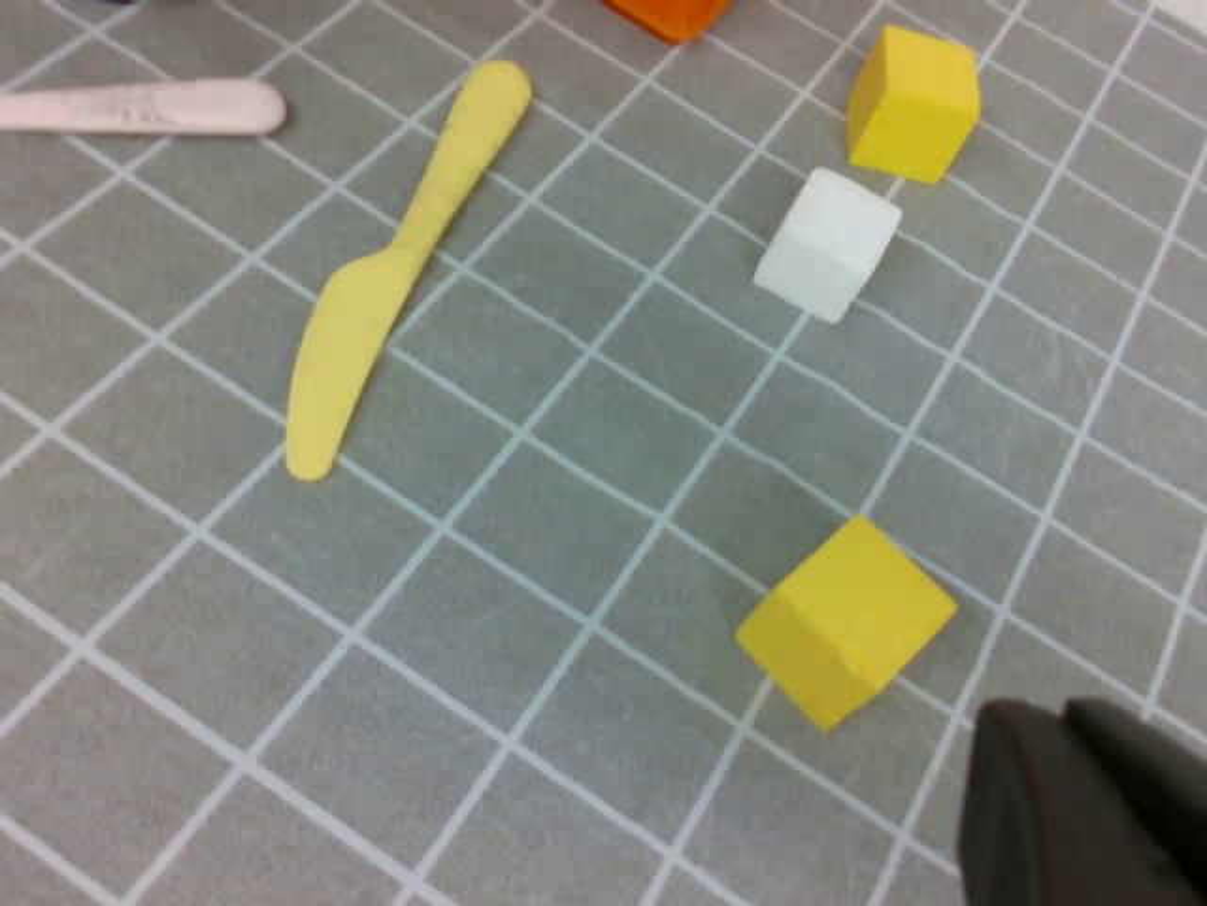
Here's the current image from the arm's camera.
> What is the direct line distance between the yellow cube at (845,621) and the yellow knife at (404,263)?
Close to 16.9 centimeters.
> the depth at the yellow cube at (845,621)?
Roughly 27.9 centimeters.
> Teleop here, how wide is the yellow cube at (845,621) so I can set the jaws?
roughly 4.7 centimeters
